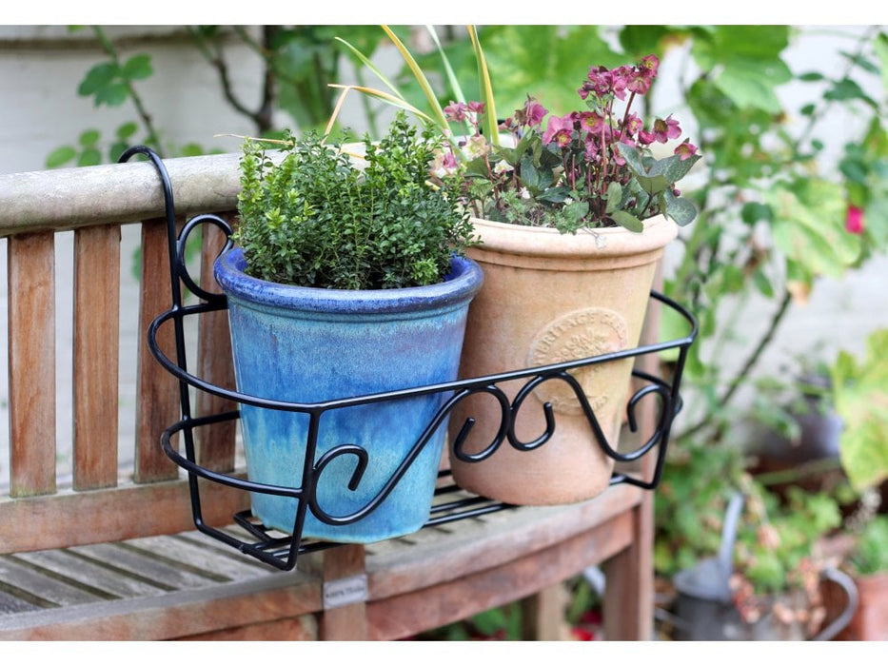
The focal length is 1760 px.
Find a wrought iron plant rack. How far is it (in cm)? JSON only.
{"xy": [452, 393], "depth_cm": 147.4}
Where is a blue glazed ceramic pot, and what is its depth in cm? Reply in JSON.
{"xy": [345, 368], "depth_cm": 137.9}
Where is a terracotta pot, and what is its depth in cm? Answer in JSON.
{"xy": [544, 330], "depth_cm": 149.7}
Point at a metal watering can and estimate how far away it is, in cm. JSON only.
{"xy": [719, 607], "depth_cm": 276.9}
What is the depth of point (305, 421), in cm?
140.5
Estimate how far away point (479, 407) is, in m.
1.541
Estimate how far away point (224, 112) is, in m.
2.593
